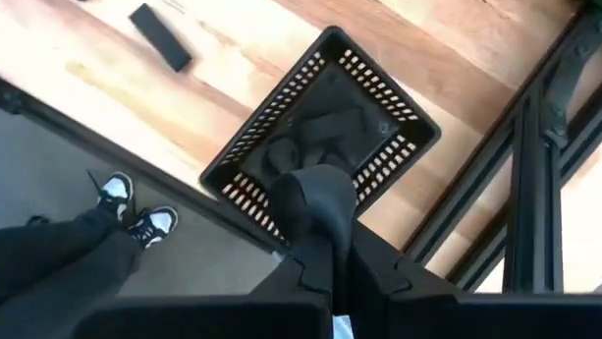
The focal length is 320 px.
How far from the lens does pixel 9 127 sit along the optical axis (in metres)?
1.18

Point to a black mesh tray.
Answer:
(377, 84)

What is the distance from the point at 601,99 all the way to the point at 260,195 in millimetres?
293

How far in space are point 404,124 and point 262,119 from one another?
4.65 inches

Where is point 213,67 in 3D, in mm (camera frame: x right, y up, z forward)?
(-77, 90, 284)

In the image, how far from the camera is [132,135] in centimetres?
30.4

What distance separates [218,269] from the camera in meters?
1.24

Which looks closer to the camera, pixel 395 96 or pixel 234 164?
pixel 395 96

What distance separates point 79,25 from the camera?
0.28 metres

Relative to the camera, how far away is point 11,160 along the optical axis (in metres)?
1.21

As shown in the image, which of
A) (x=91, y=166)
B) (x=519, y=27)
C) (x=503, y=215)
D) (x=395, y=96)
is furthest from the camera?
(x=91, y=166)

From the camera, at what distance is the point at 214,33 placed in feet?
0.91

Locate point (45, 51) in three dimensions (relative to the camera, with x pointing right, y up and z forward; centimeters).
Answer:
(-23.0, 10.6, 29.0)

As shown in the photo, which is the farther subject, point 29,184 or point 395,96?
point 29,184

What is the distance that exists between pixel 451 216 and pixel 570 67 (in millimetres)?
147

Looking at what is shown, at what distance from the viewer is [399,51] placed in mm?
270

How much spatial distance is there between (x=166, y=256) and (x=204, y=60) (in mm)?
1117

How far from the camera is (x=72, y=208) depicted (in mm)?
1244
